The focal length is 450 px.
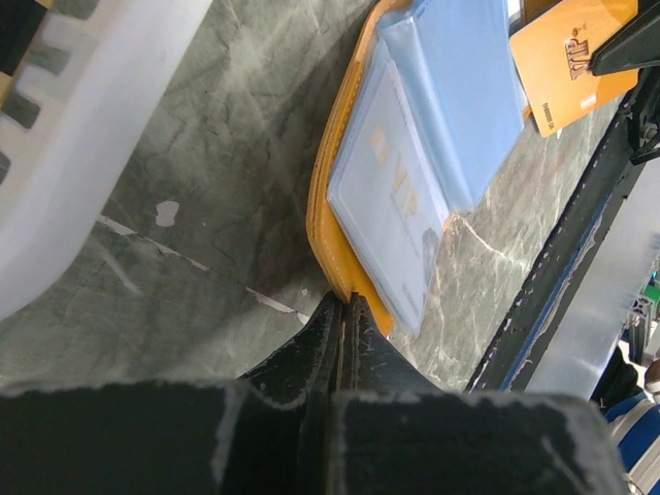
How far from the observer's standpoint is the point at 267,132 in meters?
0.131

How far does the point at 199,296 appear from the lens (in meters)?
0.135

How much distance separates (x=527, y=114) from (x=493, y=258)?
85 mm

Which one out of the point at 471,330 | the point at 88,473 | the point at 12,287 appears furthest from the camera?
the point at 471,330

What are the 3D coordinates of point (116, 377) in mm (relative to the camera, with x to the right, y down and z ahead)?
(-58, 36, 127)

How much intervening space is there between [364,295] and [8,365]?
9.2 cm

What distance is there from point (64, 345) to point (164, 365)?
0.095ft

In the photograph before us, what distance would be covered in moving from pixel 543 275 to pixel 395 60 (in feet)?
0.854

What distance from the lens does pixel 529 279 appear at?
32.2cm

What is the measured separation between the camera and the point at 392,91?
0.140 meters

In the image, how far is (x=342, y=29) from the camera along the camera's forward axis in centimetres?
13.6

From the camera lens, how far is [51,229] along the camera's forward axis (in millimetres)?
65

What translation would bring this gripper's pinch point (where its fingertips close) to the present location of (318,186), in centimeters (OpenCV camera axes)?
(-1.0, -3.5, -2.8)

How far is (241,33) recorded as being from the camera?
116mm

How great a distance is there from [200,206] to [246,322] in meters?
0.045

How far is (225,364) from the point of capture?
15.1cm

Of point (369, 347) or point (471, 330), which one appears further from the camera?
point (471, 330)

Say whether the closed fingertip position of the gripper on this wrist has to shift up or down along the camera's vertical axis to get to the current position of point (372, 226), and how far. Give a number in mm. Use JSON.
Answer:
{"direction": "up", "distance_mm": 25}

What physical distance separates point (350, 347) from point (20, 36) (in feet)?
0.264

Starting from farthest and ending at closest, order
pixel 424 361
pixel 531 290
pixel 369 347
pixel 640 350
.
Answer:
pixel 640 350 → pixel 531 290 → pixel 424 361 → pixel 369 347

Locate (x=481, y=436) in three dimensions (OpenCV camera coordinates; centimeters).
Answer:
(1.1, 1.3, 3.1)

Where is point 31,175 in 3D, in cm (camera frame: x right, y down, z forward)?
(-4.0, -1.0, 6.4)

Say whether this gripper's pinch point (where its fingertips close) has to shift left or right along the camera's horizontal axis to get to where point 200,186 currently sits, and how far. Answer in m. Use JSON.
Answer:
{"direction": "left", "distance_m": 0.041}

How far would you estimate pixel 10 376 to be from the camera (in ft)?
0.357

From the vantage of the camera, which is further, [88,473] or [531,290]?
[531,290]

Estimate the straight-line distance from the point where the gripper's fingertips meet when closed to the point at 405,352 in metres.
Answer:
0.095

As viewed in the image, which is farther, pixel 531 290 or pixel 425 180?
pixel 531 290
